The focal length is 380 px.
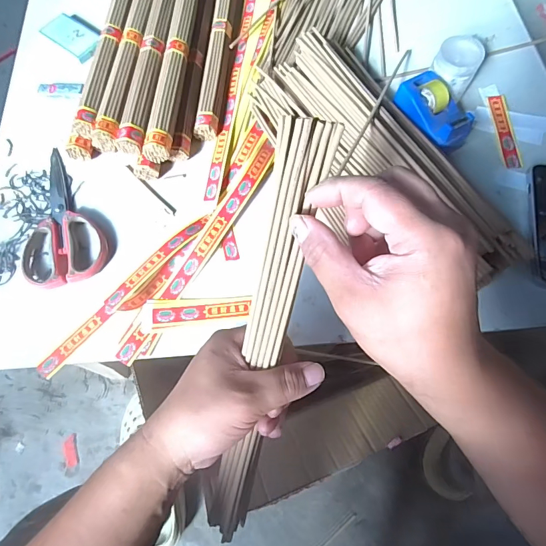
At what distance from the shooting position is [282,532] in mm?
738

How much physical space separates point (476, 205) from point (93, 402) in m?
0.804

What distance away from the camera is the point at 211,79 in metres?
0.523

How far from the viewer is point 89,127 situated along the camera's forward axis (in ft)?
1.534

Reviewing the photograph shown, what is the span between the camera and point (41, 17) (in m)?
0.592

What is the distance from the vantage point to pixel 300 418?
1.880 ft

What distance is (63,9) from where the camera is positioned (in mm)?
608

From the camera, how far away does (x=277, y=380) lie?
28.0 centimetres

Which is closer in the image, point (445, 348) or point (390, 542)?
point (445, 348)

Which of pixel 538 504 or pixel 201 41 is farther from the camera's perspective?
pixel 201 41

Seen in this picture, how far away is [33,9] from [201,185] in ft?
1.504

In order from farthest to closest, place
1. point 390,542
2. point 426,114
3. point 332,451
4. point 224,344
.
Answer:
point 390,542
point 332,451
point 426,114
point 224,344

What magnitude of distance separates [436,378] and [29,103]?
2.023 ft

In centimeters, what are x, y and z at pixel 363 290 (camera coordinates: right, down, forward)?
(5.0, 0.9, 21.6)

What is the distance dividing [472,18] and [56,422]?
106.9 centimetres

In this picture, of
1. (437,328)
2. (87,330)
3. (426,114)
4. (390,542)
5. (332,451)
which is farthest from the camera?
(390,542)

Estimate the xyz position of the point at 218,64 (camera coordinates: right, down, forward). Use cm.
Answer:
(-7.8, -29.7, 53.1)

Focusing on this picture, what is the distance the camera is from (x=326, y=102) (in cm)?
48.6

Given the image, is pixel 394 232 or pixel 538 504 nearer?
pixel 394 232

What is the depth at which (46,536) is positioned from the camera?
0.252m

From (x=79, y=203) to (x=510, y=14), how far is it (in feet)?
2.273

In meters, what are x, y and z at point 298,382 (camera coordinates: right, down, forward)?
(0.018, 0.080, 0.285)

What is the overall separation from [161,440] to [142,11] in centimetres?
57.5
